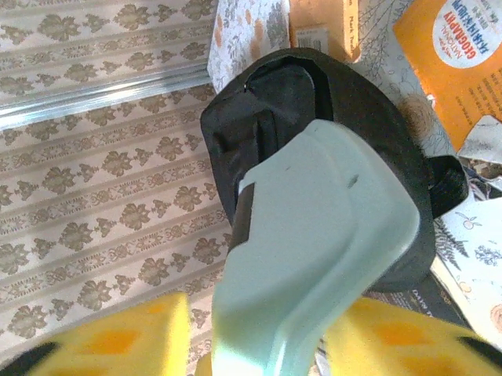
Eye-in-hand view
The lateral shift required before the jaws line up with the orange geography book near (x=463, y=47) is 15 cm right.
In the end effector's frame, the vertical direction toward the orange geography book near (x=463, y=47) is up.
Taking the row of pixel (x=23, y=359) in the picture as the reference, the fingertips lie above it.
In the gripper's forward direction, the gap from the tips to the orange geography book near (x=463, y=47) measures 16 cm.
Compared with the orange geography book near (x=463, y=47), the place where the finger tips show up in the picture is lower.
